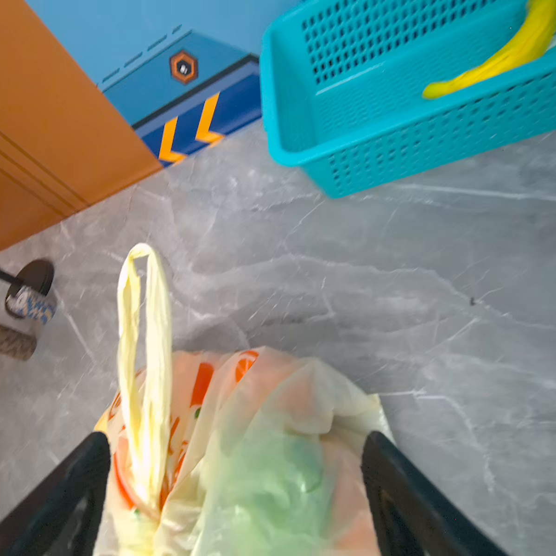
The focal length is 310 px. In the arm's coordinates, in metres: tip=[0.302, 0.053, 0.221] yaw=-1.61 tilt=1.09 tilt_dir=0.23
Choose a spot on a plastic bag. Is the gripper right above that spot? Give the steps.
Plastic bag: at (237, 433)
Going straight down, the gripper lands at: (328, 460)
Error right in the picture ≈ -0.046 m
Error up in the picture ≈ 0.014 m
Picture right, in the arm's axes = (cos(yaw), sin(yaw)) = (cos(-1.61), sin(-1.61)) = (-0.039, -0.999)
Picture up, in the arm's axes = (-sin(yaw), cos(yaw)) = (0.999, -0.039)
Move = error right × picture right + error up × picture up = -0.046 × (-0.039, -0.999) + 0.014 × (0.999, -0.039) = (0.016, 0.045) m
New position = tip + move = (0.302, 0.053) + (0.016, 0.045) = (0.318, 0.098) m
Distance to move = √(0.016² + 0.045²) = 0.048 m
Lined up (within 0.02 m)? 0.048 ≥ 0.02, so no
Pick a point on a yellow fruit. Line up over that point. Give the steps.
Yellow fruit: at (524, 49)
Going straight down, the gripper lands at: (328, 460)
Error right in the picture ≈ 0.239 m
Error up in the picture ≈ 0.328 m
Picture right, in the arm's axes = (cos(yaw), sin(yaw)) = (cos(-1.61), sin(-1.61)) = (-0.039, -0.999)
Picture up, in the arm's axes = (-sin(yaw), cos(yaw)) = (0.999, -0.039)
Move = error right × picture right + error up × picture up = 0.239 × (-0.039, -0.999) + 0.328 × (0.999, -0.039) = (0.318, -0.252) m
New position = tip + move = (0.302, 0.053) + (0.318, -0.252) = (0.620, -0.199) m
Distance to move = √(0.318² + (-0.252)²) = 0.406 m
Lined up already (within 0.02 m)? 0.406 ≥ 0.02, so no
